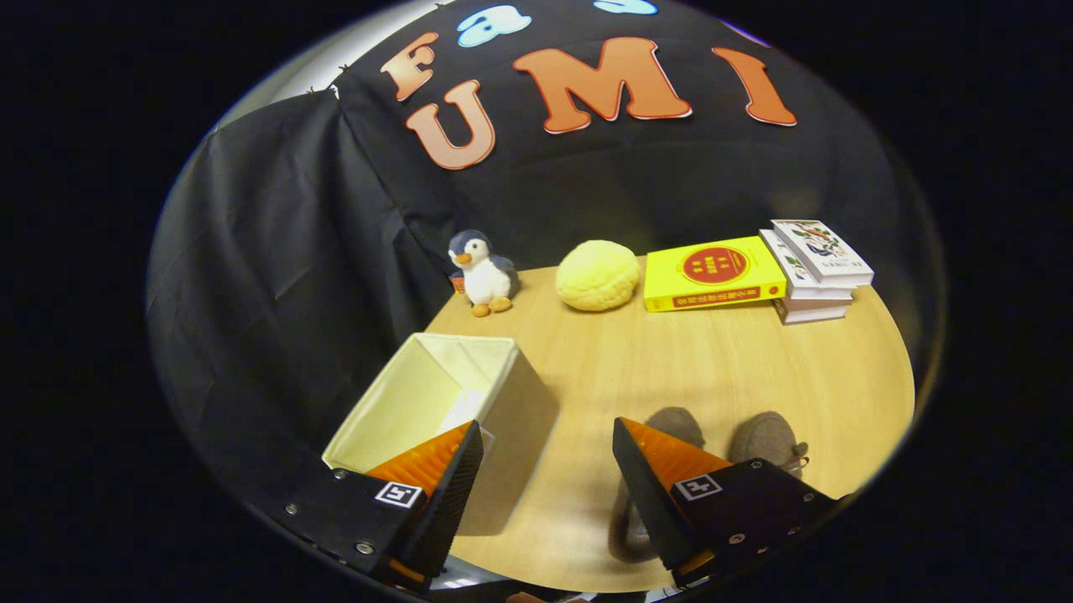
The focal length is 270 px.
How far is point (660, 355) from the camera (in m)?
0.404
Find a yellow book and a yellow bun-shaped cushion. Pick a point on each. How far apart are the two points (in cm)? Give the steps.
Yellow book: pixel (721, 273), depth: about 41.9 cm
Yellow bun-shaped cushion: pixel (598, 275), depth: about 47.7 cm
Offset across the image: about 22.4 cm
Depth offset = 47.7 - 41.9 = 5.8 cm
Straight-line distance = sqrt(offset across the image^2 + depth offset^2) = sqrt(22.4^2 + 5.8^2) = 23.1 cm
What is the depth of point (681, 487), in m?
0.065
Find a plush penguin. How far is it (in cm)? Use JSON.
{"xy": [489, 275], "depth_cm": 61.7}
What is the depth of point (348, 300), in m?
0.755
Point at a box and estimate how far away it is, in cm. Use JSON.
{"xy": [456, 379], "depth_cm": 44.4}
